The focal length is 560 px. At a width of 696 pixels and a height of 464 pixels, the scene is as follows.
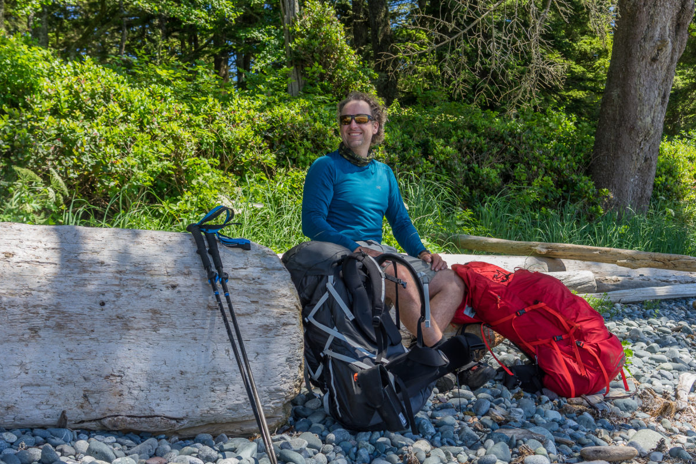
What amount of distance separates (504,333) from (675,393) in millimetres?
1145

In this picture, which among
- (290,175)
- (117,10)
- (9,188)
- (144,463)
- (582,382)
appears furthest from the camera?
(117,10)

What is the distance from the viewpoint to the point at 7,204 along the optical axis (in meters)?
4.60

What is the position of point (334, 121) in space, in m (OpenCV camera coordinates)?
(-0.15, -1.27, 6.52)

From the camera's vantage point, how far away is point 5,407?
2.50m

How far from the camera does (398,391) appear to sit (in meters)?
2.75

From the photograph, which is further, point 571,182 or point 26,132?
point 571,182

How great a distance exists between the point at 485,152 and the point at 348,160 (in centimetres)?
419

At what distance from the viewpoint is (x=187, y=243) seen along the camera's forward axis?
2836 mm

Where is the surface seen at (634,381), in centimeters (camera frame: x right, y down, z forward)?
(190, 99, 355)

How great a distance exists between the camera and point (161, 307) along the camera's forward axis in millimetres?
2659

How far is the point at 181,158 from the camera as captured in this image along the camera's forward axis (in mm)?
5298

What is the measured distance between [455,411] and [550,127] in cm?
596

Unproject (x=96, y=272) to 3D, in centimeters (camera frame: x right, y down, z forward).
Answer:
(-114, 19, 262)

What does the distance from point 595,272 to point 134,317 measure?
4.41 m

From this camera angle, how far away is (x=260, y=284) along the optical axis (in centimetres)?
282

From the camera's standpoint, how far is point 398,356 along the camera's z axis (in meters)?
2.94

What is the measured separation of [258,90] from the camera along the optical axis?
332 inches

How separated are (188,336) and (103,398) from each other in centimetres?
44

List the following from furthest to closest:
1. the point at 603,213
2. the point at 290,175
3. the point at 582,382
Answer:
1. the point at 603,213
2. the point at 290,175
3. the point at 582,382

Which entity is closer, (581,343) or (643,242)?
(581,343)

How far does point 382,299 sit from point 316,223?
0.83m

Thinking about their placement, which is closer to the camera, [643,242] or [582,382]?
[582,382]
